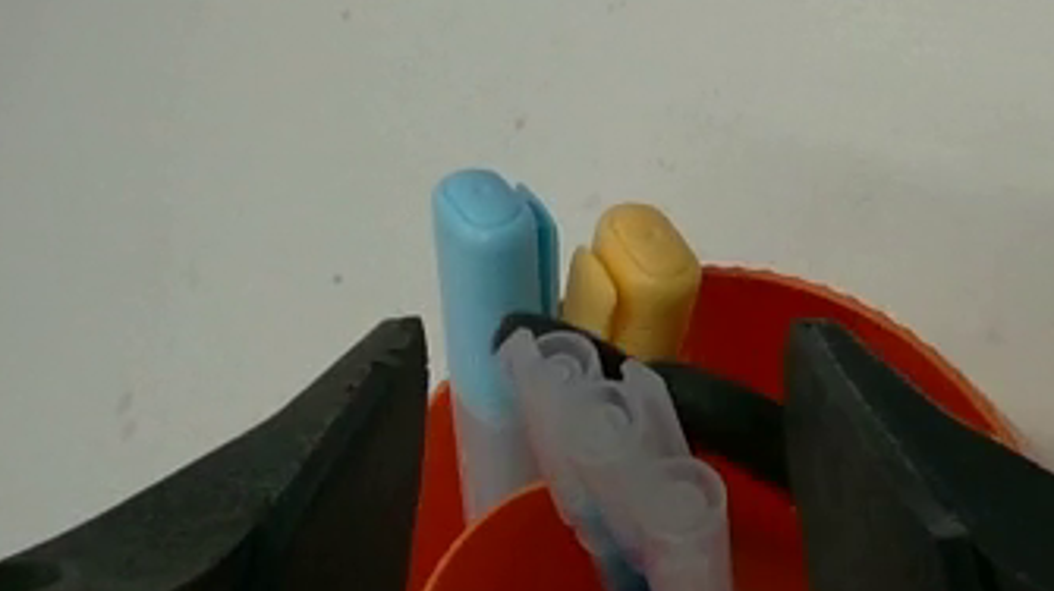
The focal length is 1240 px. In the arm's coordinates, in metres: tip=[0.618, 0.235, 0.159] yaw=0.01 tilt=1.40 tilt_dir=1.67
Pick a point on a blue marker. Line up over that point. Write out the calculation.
Blue marker: pixel (492, 231)
Going straight down, the gripper lands at: (663, 398)
Gap right in the image ≈ -0.025 m
Gap up in the image ≈ 0.029 m
Image right, in the arm's axes = (cos(yaw), sin(yaw)) = (cos(0.01), sin(0.01)) = (1.000, 0.010)
Image up, in the arm's axes = (-sin(yaw), cos(yaw)) = (-0.010, 1.000)
Move = gap right * image right + gap up * image up = -0.025 * (1.000, 0.010) + 0.029 * (-0.010, 1.000) = (-0.025, 0.029) m
Goal = tip + move = (0.618, 0.235) + (-0.025, 0.029) = (0.593, 0.264) m
Length of the move = sqrt((-0.025)^2 + 0.029^2) = 0.038 m
Lined up to begin with (within 0.02 m)? 0.038 >= 0.02, so no
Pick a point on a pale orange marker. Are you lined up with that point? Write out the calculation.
Pale orange marker: pixel (633, 281)
Going straight down, the gripper lands at: (663, 398)
Gap right in the image ≈ -0.009 m
Gap up in the image ≈ 0.023 m
Image right, in the arm's axes = (cos(yaw), sin(yaw)) = (cos(0.01), sin(0.01)) = (1.000, 0.010)
Image up, in the arm's axes = (-sin(yaw), cos(yaw)) = (-0.010, 1.000)
Move = gap right * image right + gap up * image up = -0.009 * (1.000, 0.010) + 0.023 * (-0.010, 1.000) = (-0.009, 0.023) m
Goal = tip + move = (0.618, 0.235) + (-0.009, 0.023) = (0.609, 0.258) m
Length of the move = sqrt((-0.009)^2 + 0.023^2) = 0.025 m
Lined up (within 0.02 m)? 0.025 >= 0.02, so no
